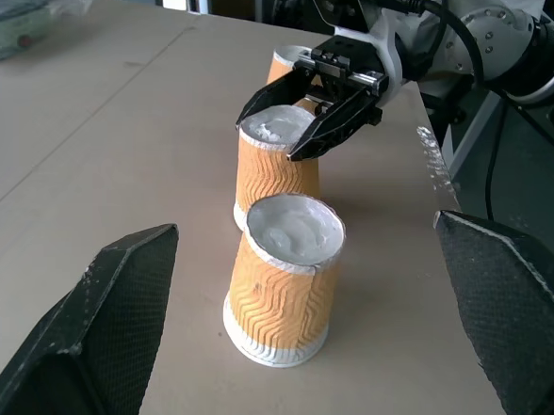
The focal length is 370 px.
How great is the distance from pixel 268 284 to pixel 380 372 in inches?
3.99

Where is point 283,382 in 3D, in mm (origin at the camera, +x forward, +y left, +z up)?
(215, -4, -103)

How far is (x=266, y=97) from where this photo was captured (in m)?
0.272

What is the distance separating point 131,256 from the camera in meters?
0.073

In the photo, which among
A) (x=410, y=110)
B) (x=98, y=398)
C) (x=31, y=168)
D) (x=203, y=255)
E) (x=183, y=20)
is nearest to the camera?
(x=98, y=398)

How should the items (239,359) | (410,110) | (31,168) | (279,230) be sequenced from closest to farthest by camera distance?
(279,230) < (239,359) < (31,168) < (410,110)

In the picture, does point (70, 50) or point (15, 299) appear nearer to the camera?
point (15, 299)

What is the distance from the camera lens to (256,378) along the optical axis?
215mm

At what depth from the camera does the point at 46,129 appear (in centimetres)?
36.8

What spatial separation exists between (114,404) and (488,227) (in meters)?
0.083

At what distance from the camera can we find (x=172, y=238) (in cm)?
9.7

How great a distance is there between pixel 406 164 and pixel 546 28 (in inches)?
6.30

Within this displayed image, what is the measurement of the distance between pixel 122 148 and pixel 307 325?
0.262 m

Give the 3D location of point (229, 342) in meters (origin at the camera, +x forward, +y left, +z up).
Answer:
(0.230, 0.030, -0.084)

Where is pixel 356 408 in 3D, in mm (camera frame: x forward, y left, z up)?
(208, -45, -115)

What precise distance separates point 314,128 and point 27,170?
257 mm

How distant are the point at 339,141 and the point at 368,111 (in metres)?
0.033

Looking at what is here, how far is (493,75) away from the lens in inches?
11.98

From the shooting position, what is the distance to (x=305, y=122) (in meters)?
0.251

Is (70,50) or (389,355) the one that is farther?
(70,50)

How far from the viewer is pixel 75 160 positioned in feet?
1.111

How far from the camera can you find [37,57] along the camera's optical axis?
0.477 m

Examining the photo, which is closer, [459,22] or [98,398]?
[98,398]
